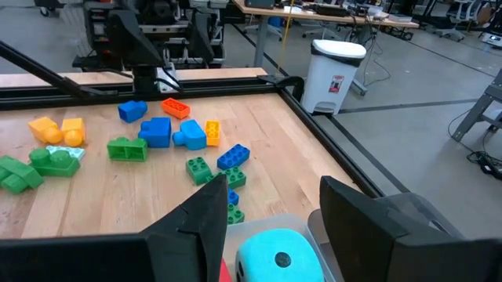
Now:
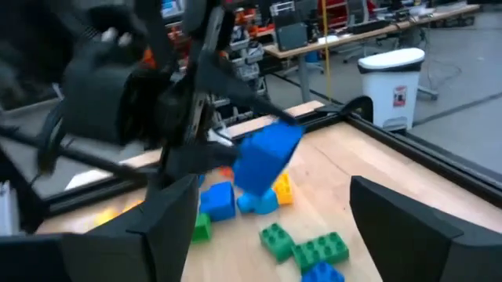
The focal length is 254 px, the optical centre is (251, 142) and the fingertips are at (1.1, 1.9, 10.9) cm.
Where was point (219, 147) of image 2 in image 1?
[165, 87]
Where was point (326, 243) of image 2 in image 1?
[231, 173]
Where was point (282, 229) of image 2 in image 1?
[205, 162]
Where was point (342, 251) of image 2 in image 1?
[241, 178]
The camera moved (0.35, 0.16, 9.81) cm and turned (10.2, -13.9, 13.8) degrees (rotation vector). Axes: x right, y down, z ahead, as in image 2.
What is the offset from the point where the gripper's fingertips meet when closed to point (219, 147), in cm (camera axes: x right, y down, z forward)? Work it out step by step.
Match in image 1: (165, 87)
Lens distortion: small
Corrected for the turn = (165, 87) rotated by (-10.2, 13.9, -13.8) degrees = (226, 148)
Parallax in x = 226 - 219 = 7 px, too small to triangulate
Depth ~ 20.1 cm
Right of the camera = (x - centre x) * depth / focal length = (219 - 251) * 20.1 / 254 = -2.5 cm
Down from the camera = (y - centre y) * depth / focal length = (147 - 142) * 20.1 / 254 = 0.4 cm
From the fingertips = (right, down, depth) - fingertips = (-2.5, 0.4, 20.1) - (1.1, 1.9, 10.9) = (-3.6, -1.5, 9.2) cm
Would the fingertips close on that exact spot? no
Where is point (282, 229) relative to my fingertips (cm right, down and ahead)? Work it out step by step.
Match in image 1: (205, 162)
Lens distortion: small
Corrected for the turn = (205, 162) rotated by (-10.2, 13.9, -13.8) degrees = (278, 211)
Parallax in y = 211 - 229 = -18 px
Pixels from centre = 211 - 142 = 69 px
Depth = (focal length * move down - pixels from centre * move ahead) / parallax = (254 * 0.16 - 69 * 9.81) / (-18) = (40.64 - 676.89) / (-18) = -636.25 / (-18) = 35.3 cm
Right of the camera = (x - centre x) * depth / focal length = (282 - 251) * 35.3 / 254 = 4.3 cm
Down from the camera = (y - centre y) * depth / focal length = (229 - 142) * 35.3 / 254 = 12.1 cm
From the fingertips = (right, down, depth) - fingertips = (4.3, 12.1, 35.3) - (1.1, 1.9, 10.9) = (3.2, 10.2, 24.4) cm
Would the fingertips close on that exact spot? no
